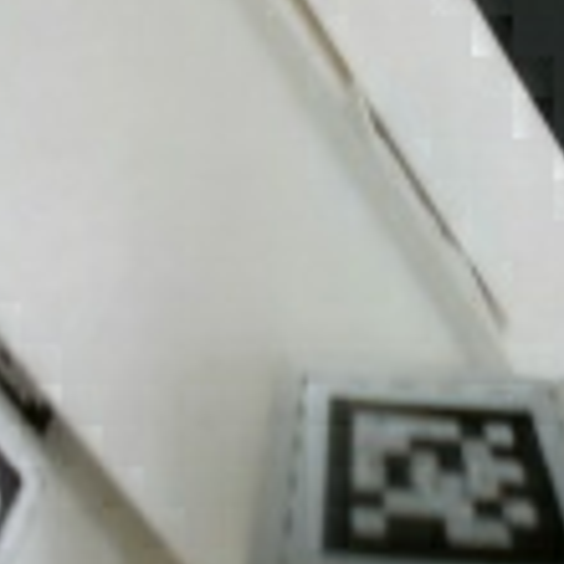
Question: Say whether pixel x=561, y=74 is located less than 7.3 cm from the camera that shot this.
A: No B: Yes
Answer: A

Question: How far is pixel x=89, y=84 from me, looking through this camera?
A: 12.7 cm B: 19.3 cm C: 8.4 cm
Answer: C

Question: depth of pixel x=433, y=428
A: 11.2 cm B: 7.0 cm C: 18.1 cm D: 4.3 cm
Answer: B

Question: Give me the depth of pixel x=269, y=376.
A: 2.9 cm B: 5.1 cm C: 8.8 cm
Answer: C

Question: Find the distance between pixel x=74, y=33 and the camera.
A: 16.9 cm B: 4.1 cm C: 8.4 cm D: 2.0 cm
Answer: C

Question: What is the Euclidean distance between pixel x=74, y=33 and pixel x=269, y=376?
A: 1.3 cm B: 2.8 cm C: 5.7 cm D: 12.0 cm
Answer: B

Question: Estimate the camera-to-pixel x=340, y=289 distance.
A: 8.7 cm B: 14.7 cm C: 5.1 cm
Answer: A

